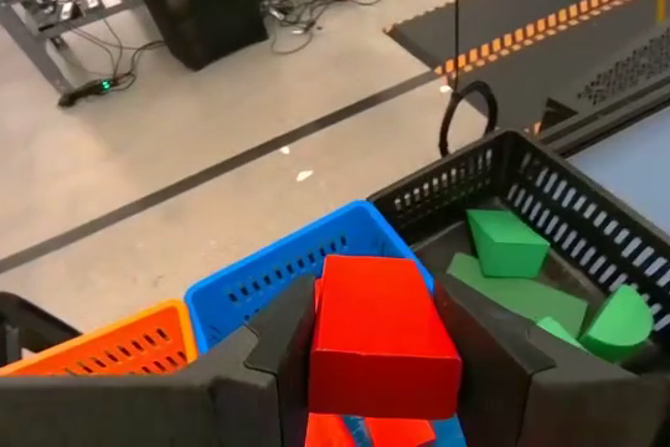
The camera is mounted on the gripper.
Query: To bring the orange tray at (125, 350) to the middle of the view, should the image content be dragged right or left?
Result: right
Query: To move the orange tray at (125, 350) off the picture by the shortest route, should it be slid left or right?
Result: left
